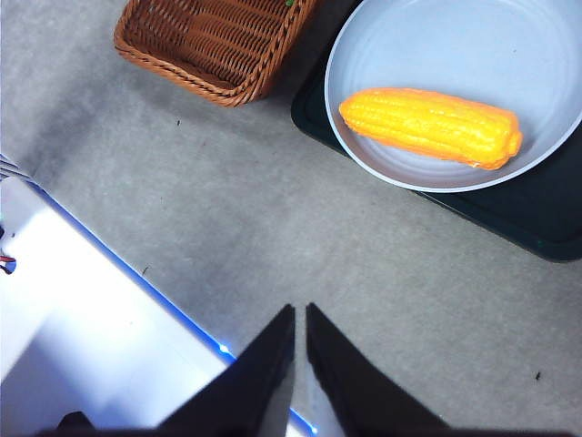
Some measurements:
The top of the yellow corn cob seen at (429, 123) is 5.0 cm above the table.
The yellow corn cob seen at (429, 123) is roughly 4.4 cm across.
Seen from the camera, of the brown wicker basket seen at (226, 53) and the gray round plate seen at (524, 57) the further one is the brown wicker basket.
